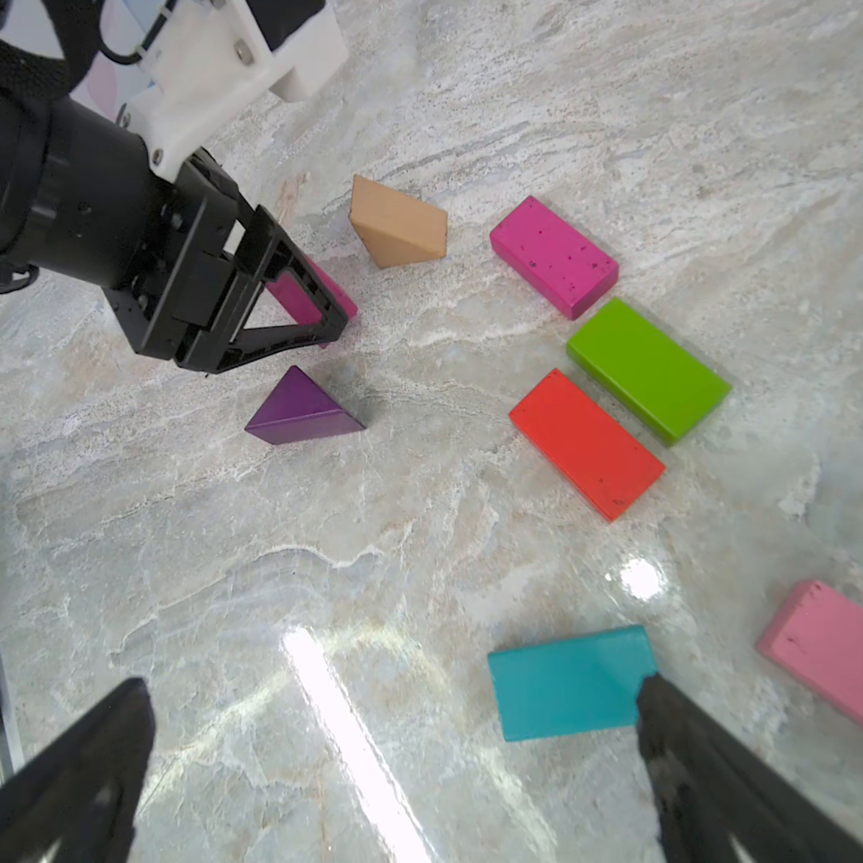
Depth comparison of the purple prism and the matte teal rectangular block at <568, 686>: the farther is the purple prism.
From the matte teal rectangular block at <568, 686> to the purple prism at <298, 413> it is 16 cm.
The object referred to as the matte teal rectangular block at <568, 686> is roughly 6 cm long.
